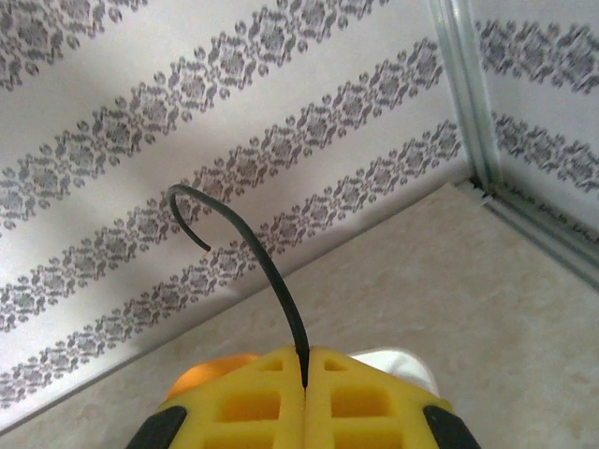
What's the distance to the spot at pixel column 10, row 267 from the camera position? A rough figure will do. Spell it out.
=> Fifty-five centimetres.
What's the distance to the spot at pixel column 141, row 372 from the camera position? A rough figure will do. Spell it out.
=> Sixty-four centimetres.
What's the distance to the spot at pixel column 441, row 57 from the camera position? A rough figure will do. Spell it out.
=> Fifty-two centimetres.
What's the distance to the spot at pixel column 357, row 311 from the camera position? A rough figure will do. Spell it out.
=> Fifty-two centimetres.
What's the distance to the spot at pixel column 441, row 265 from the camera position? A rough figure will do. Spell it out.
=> Fifty-one centimetres.
